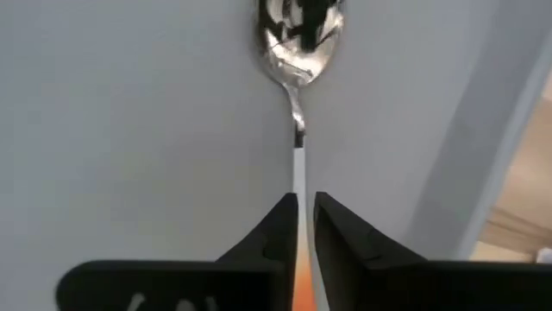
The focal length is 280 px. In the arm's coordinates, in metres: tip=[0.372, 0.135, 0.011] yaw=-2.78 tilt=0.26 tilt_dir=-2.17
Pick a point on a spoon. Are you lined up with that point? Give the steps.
Spoon: pixel (297, 52)
Where the gripper would land: (294, 191)
Offset right in the picture ≈ -0.001 m
Offset up in the picture ≈ 0.058 m
Picture right, in the arm's axes = (cos(yaw), sin(yaw)) = (cos(-2.78), sin(-2.78)) = (-0.935, -0.354)
Picture up, in the arm's axes = (-sin(yaw), cos(yaw)) = (0.354, -0.935)
Move = offset right × picture right + offset up × picture up = -0.001 × (-0.935, -0.354) + 0.058 × (0.354, -0.935) = (0.021, -0.054) m
Goal = tip + move = (0.372, 0.135) + (0.021, -0.054) = (0.393, 0.081) m
Length of the move = √(0.021² + (-0.054)²) = 0.058 m
Lined up (within 0.02 m)? 0.058 ≥ 0.02, so no
